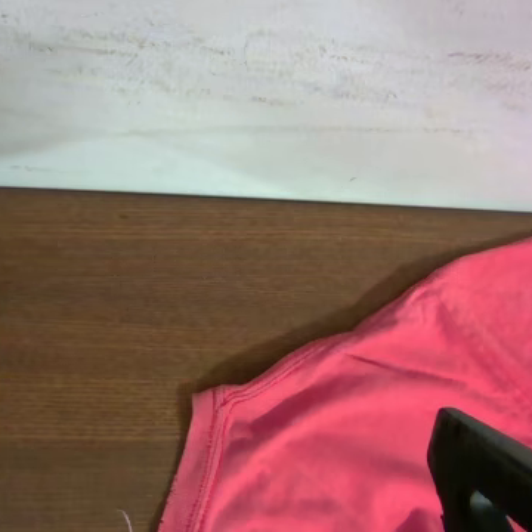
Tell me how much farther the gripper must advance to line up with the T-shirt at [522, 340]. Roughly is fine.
19 centimetres
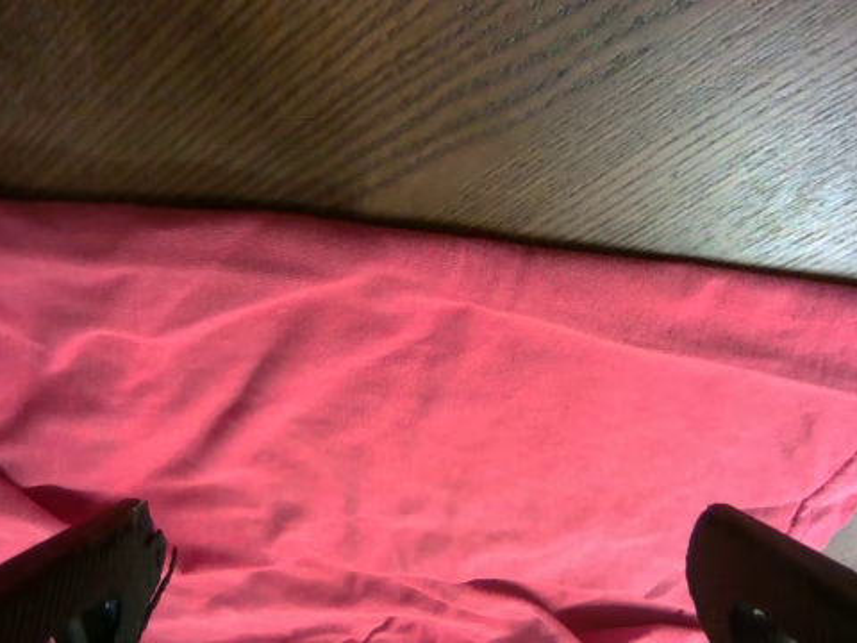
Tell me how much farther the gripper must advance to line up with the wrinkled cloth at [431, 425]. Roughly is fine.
9 centimetres
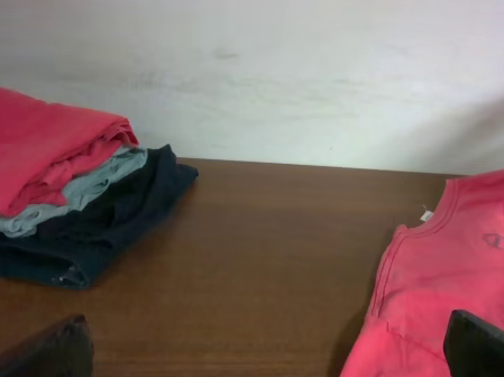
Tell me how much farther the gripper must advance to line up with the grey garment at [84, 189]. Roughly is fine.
29 centimetres
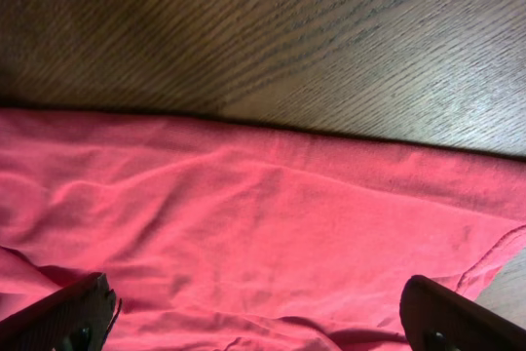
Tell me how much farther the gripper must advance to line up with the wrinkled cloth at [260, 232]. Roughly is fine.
9 centimetres
